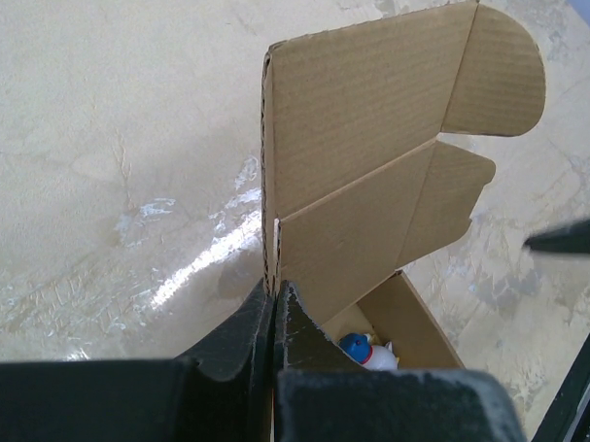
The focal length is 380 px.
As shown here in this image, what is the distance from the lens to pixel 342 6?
387 mm

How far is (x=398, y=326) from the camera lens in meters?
0.273

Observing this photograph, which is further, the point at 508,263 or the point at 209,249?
the point at 508,263

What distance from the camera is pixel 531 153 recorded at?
41.2 centimetres

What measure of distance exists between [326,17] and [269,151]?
319 millimetres

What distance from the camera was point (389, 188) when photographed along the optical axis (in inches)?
6.88

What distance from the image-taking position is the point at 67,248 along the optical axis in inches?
9.83

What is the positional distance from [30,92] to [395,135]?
0.865ft

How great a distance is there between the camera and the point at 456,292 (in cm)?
33.2

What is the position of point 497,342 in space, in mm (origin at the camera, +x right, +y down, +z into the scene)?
(180, 108, 331)

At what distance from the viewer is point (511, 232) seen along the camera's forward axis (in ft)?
1.218

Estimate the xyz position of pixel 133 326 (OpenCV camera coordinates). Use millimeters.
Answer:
(-106, 70, 248)

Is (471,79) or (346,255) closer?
(471,79)

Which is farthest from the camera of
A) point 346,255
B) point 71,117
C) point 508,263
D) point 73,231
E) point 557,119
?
point 557,119

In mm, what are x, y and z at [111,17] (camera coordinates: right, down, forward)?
(-148, -165, 306)

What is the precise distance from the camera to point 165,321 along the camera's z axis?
25.5 cm

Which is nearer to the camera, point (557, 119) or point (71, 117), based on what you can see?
point (71, 117)

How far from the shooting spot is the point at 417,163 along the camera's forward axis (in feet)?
0.588

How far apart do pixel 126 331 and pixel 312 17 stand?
324 millimetres

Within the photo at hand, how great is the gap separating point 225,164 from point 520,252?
0.295 metres

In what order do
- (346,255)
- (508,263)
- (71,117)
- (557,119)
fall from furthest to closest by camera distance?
1. (557,119)
2. (508,263)
3. (71,117)
4. (346,255)

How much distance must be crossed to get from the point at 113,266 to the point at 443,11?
0.238m

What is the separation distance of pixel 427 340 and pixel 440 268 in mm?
95
